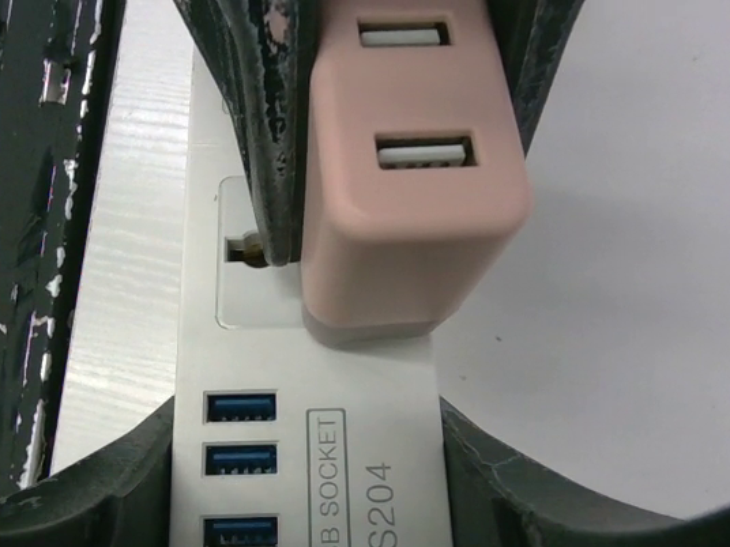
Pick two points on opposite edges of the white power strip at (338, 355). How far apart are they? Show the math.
Actual size: about 4.7 cm
Opposite edges: (179, 355), (431, 355)
Size in the image = 431 - 179 = 252 px
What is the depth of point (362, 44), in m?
0.08
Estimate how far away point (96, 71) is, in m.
0.24
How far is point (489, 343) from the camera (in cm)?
23.2
